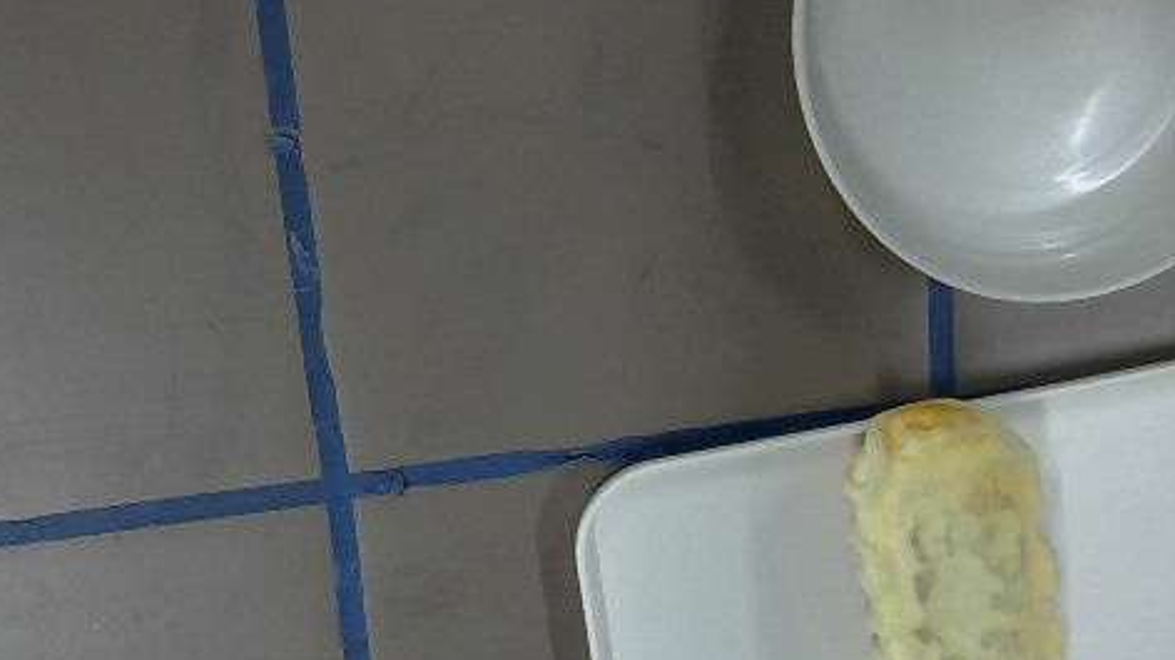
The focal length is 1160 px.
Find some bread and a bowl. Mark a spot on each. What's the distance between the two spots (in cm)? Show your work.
Bread: pixel (957, 559), depth ≈ 41.6 cm
Bowl: pixel (1006, 66), depth ≈ 42.7 cm
Offset across the image ≈ 18.2 cm
Depth offset = 42.7 − 41.6 = 1.1 cm
Distance = √(offset across the image² + depth offset²) = √(18.2² + 1.1²) = 18.2 cm
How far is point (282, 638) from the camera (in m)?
0.448
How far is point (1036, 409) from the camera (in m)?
0.455
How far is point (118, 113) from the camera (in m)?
0.408
